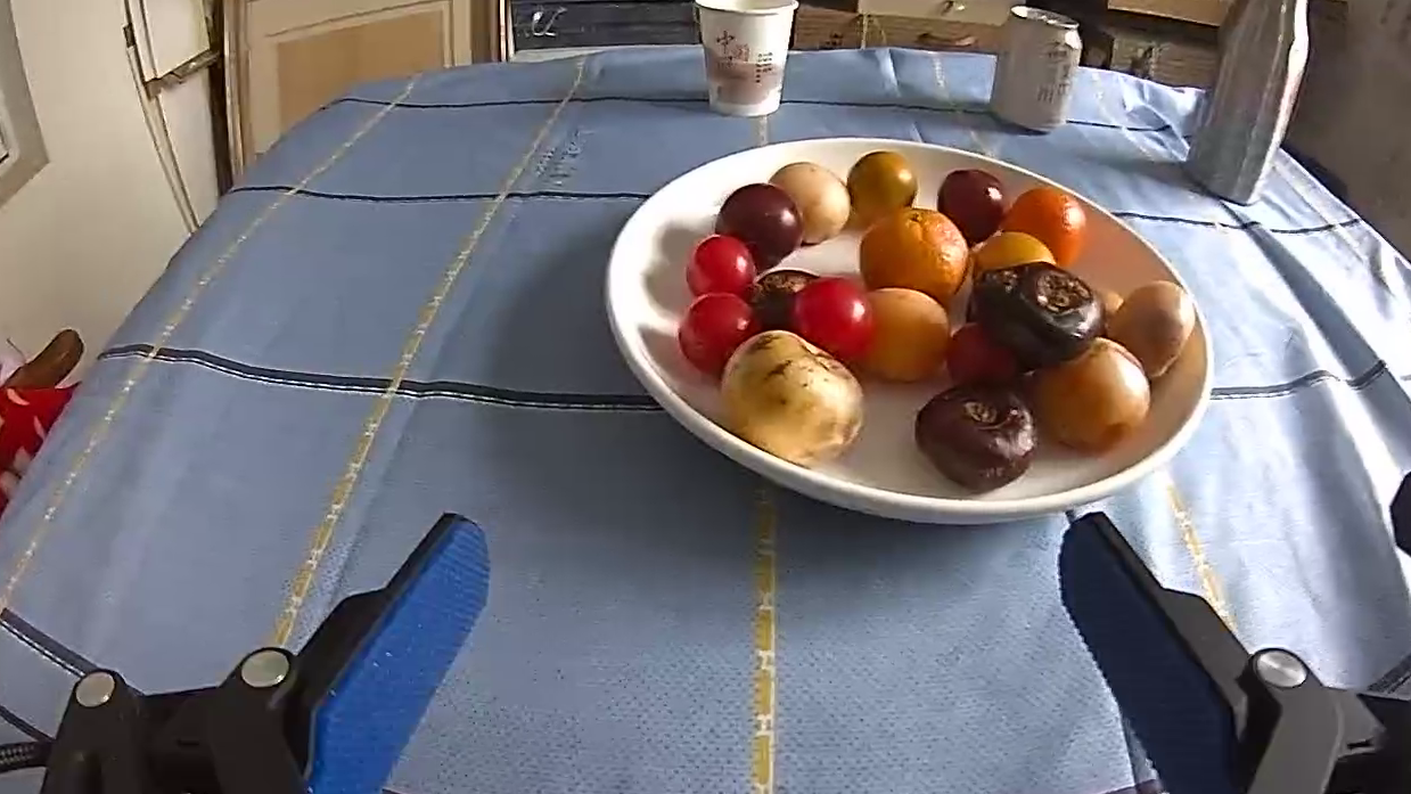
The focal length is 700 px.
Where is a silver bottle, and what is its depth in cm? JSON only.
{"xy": [1240, 133], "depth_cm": 42.5}
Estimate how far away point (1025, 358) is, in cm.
23.1
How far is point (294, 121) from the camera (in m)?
1.121
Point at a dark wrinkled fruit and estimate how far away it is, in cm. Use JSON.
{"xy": [975, 432], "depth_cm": 22.0}
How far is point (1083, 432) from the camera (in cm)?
22.9
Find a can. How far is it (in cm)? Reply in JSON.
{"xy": [1039, 51], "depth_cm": 47.0}
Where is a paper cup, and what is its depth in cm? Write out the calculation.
Position in the image: (747, 31)
Endpoints: (705, 52), (786, 52)
Span in the image = 786 − 705 = 81 px
True span ≈ 5.8 cm
Distance from the camera = focal length × true span / span in the image = 700 × 5.8 / 81 = 50.1 cm
